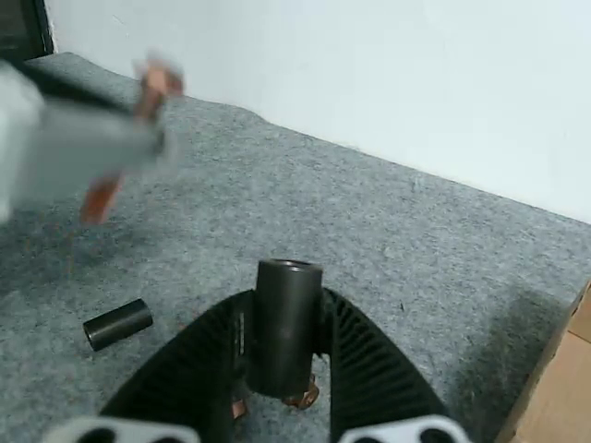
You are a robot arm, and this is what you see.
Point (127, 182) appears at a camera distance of 36.9 cm.
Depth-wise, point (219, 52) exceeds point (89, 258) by 21.3 cm.
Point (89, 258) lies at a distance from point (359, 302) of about 18.8 cm.
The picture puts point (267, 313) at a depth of 12.3 cm.
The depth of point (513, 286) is 31.4 cm.
